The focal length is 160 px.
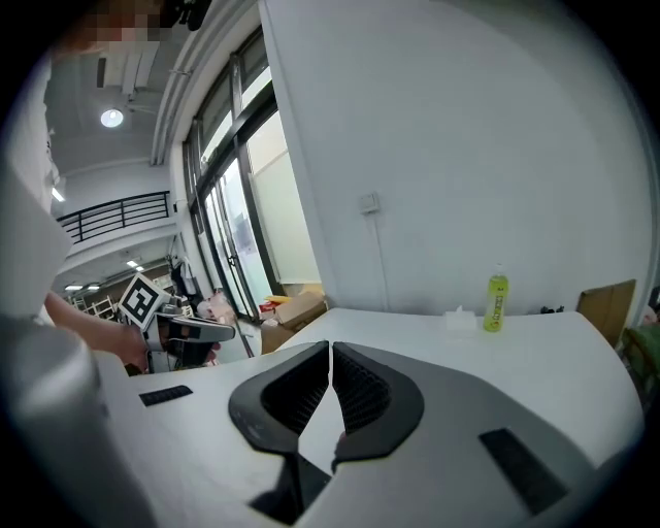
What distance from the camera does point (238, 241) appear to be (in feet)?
6.043

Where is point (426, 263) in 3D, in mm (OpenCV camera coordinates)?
(400, -8, 605)

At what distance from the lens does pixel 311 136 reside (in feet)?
2.216

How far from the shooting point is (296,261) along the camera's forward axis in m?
1.390

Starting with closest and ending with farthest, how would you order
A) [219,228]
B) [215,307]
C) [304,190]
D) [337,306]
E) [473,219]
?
[473,219], [304,190], [337,306], [219,228], [215,307]

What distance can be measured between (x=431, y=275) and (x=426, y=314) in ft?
0.635

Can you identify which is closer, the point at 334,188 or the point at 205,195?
the point at 334,188

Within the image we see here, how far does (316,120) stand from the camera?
634 mm

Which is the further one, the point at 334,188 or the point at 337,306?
the point at 337,306

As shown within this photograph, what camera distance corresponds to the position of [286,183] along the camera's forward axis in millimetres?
1202

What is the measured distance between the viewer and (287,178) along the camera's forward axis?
1.182 metres

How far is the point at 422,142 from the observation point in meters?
0.468

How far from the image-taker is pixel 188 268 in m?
2.401

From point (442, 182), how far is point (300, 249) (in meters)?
1.099

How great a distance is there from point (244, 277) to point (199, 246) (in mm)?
1858

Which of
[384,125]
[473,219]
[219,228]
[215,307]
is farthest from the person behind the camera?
[215,307]

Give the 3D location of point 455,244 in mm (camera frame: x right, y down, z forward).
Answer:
(489, -82, 525)

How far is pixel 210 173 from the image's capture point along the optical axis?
1.740 metres

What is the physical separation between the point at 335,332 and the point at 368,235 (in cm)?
45.5

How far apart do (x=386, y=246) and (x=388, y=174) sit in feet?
1.026

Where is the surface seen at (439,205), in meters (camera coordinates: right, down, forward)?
(0.418, -0.232, 0.516)

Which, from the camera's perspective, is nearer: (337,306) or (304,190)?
(304,190)

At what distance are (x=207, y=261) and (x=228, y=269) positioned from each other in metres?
1.042
